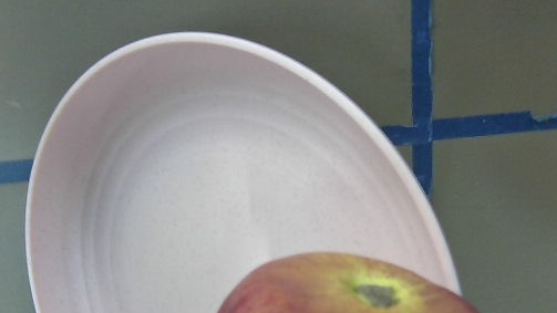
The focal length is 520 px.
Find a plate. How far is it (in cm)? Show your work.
Pixel: (199, 157)
Edge pixels: (27, 261), (383, 135)
Size in the image = sqrt((383 - 27)**2 + (261 - 135)**2) = 378 px
Actual size ~ 16.9 cm
Distance from the camera = focal length * actual size / size in the image = 520 * 16.9 / 378 = 23.2 cm
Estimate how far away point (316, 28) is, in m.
0.231
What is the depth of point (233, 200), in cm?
24.2
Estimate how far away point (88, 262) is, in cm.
24.3
